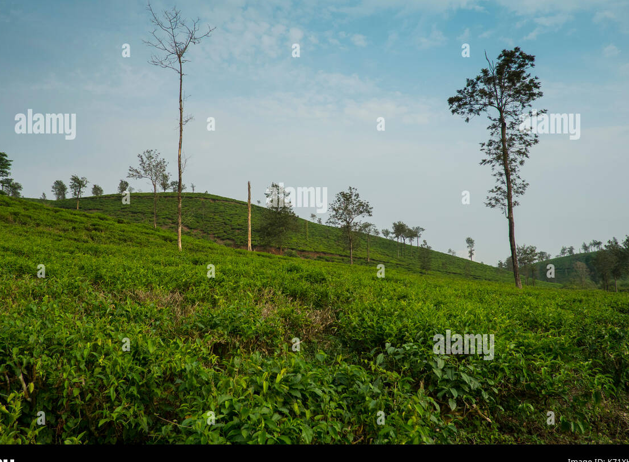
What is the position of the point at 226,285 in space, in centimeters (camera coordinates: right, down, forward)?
(-259, 161, 925)

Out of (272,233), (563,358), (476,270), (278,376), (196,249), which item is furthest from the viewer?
(476,270)

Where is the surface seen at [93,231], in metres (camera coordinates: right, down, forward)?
(-16.85, 0.05, 23.34)

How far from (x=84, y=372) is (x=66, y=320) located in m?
1.87

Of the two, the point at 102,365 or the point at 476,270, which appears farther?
the point at 476,270

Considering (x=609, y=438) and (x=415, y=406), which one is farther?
(x=609, y=438)

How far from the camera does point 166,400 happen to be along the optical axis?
3587mm

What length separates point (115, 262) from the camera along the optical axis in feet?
36.6

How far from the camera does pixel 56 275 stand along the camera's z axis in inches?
340

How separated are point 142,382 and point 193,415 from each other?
2.79 ft

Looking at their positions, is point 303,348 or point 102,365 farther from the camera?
point 303,348

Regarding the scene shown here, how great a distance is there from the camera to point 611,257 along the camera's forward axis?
5918 cm

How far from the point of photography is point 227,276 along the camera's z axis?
35.6ft

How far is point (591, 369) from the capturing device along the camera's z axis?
558 cm

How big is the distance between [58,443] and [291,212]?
46555 millimetres

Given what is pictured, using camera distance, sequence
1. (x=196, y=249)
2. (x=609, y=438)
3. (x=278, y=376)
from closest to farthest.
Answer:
(x=278, y=376) → (x=609, y=438) → (x=196, y=249)

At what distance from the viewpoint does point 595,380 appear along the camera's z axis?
4.89 meters

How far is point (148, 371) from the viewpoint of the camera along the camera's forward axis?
3680 mm

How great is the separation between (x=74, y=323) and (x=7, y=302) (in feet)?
7.02

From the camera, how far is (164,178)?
46300 mm

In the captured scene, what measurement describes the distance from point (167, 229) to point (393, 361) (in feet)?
179

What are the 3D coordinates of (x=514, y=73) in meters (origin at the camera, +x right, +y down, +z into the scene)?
(14.59, -11.57, 24.01)
